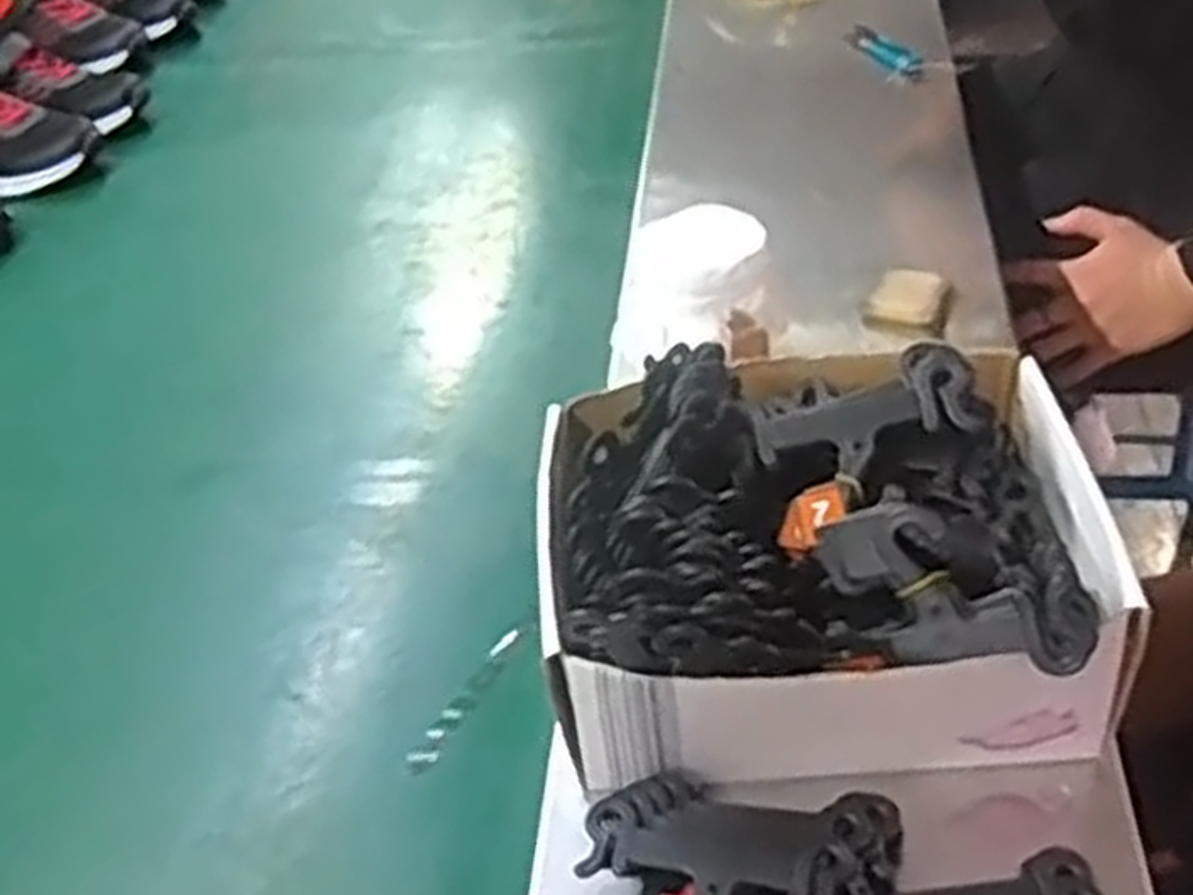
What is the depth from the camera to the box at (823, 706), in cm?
57.9
